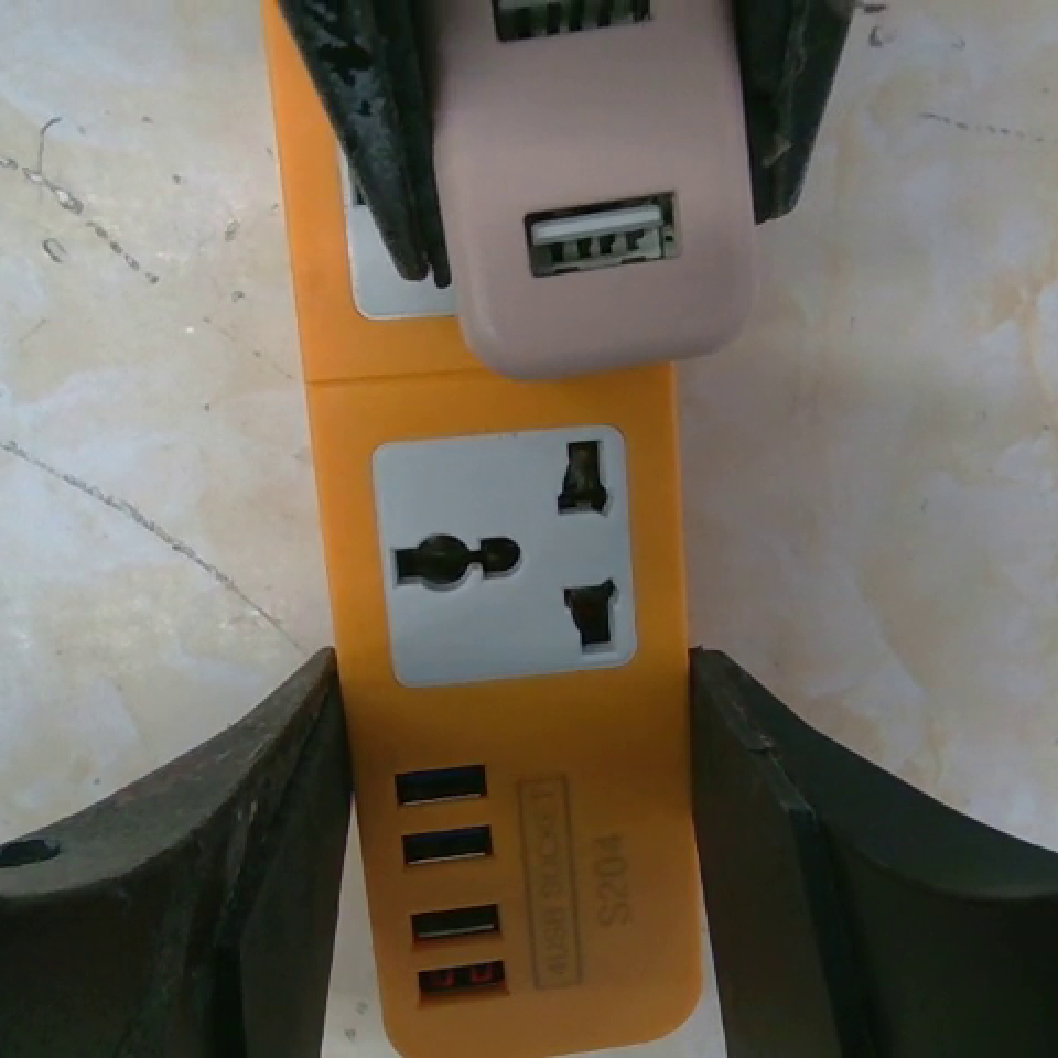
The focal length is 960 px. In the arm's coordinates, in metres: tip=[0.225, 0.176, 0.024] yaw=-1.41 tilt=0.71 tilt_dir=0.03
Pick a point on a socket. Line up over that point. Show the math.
Socket: pixel (503, 508)
Spot straight below the gripper: (535, 666)
Gap right in the image ≈ -0.006 m
Gap up in the image ≈ 0.027 m
Image right, in the arm's axes = (cos(yaw), sin(yaw)) = (cos(-1.41), sin(-1.41)) = (0.160, -0.987)
Image up, in the arm's axes = (-sin(yaw), cos(yaw)) = (0.987, 0.160)
Move = gap right * image right + gap up * image up = -0.006 * (0.160, -0.987) + 0.027 * (0.987, 0.160) = (0.026, 0.010) m
Target = tip + move = (0.225, 0.176) + (0.026, 0.010) = (0.251, 0.186) m
Distance to move = sqrt(0.026^2 + 0.010^2) = 0.028 m
Already lined up (within 0.02 m)? 0.028 >= 0.02, so no
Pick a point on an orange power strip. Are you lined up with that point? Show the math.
Orange power strip: pixel (516, 770)
Spot straight below the gripper: (535, 666)
Gap right in the image ≈ -0.005 m
Gap up in the image ≈ -0.009 m
Image right, in the arm's axes = (cos(yaw), sin(yaw)) = (cos(-1.41), sin(-1.41)) = (0.160, -0.987)
Image up, in the arm's axes = (-sin(yaw), cos(yaw)) = (0.987, 0.160)
Move = gap right * image right + gap up * image up = -0.005 * (0.160, -0.987) + (-0.009) * (0.987, 0.160) = (-0.010, 0.003) m
Target = tip + move = (0.225, 0.176) + (-0.010, 0.003) = (0.215, 0.179) m
Distance to move = sqrt((-0.010)^2 + 0.003^2) = 0.010 m
Lined up (within 0.02 m)? 0.010 < 0.02, so yes
